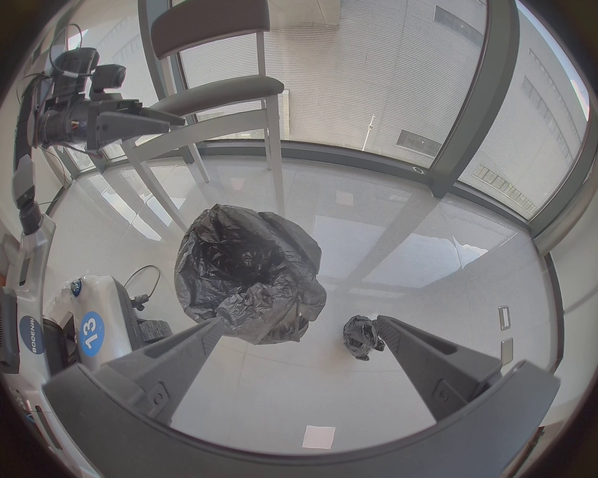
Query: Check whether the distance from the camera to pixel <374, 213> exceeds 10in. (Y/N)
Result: Y
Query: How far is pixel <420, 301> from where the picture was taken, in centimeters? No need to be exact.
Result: 44cm
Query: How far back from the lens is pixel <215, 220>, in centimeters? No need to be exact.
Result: 29cm
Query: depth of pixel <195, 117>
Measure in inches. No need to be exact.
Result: 28in
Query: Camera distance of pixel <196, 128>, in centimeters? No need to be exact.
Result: 24cm
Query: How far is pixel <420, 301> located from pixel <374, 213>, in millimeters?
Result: 381mm
